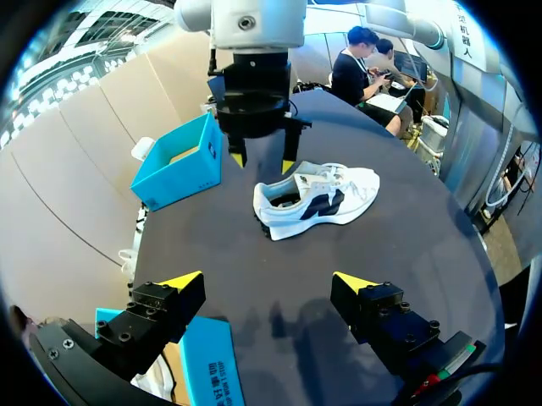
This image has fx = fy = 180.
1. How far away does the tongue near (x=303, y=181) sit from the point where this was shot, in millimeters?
324
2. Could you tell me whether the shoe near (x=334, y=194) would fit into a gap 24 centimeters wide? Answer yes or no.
yes
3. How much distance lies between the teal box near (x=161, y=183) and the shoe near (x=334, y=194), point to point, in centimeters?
50.4
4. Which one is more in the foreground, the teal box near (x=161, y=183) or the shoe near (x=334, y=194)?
shoe
